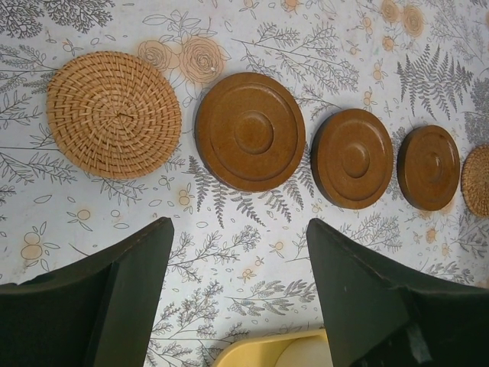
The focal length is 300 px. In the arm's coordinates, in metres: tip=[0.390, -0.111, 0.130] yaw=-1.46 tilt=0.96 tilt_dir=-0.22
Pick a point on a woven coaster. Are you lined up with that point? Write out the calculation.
Woven coaster: at (114, 116)
Spot straight below the gripper: (183, 210)
Offset right in the picture ≈ -0.056 m
Offset up in the picture ≈ 0.074 m
Picture right, in the arm's axes = (cos(yaw), sin(yaw)) = (cos(-1.46), sin(-1.46)) = (0.111, -0.994)
Picture up, in the arm's axes = (-sin(yaw), cos(yaw)) = (0.994, 0.111)
Move = offset right × picture right + offset up × picture up = -0.056 × (0.111, -0.994) + 0.074 × (0.994, 0.111) = (0.067, 0.064) m
Goal = tip + move = (0.390, -0.111) + (0.067, 0.064) = (0.457, -0.047) m
Distance to move = √(0.067² + 0.064²) = 0.093 m
Lined up (within 0.02 m)? 0.093 ≥ 0.02, so no
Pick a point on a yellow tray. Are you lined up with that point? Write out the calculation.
Yellow tray: at (260, 352)
Spot straight below the gripper: (183, 210)
Offset right in the picture ≈ 0.075 m
Offset up in the picture ≈ -0.140 m
Picture right, in the arm's axes = (cos(yaw), sin(yaw)) = (cos(-1.46), sin(-1.46)) = (0.111, -0.994)
Picture up, in the arm's axes = (-sin(yaw), cos(yaw)) = (0.994, 0.111)
Move = offset right × picture right + offset up × picture up = 0.075 × (0.111, -0.994) + (-0.140) × (0.994, 0.111) = (-0.131, -0.090) m
Goal = tip + move = (0.390, -0.111) + (-0.131, -0.090) = (0.259, -0.201) m
Distance to move = √((-0.131)² + (-0.090)²) = 0.159 m
Lined up (within 0.02 m)? 0.159 ≥ 0.02, so no
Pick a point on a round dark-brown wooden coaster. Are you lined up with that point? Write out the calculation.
Round dark-brown wooden coaster: at (429, 160)
Spot straight below the gripper: (183, 210)
Offset right in the picture ≈ 0.310 m
Offset up in the picture ≈ 0.056 m
Picture right, in the arm's axes = (cos(yaw), sin(yaw)) = (cos(-1.46), sin(-1.46)) = (0.111, -0.994)
Picture up, in the arm's axes = (-sin(yaw), cos(yaw)) = (0.994, 0.111)
Move = offset right × picture right + offset up × picture up = 0.310 × (0.111, -0.994) + 0.056 × (0.994, 0.111) = (0.090, -0.302) m
Goal = tip + move = (0.390, -0.111) + (0.090, -0.302) = (0.480, -0.413) m
Distance to move = √(0.090² + (-0.302)²) = 0.315 m
Lined up (within 0.02 m)? 0.315 ≥ 0.02, so no
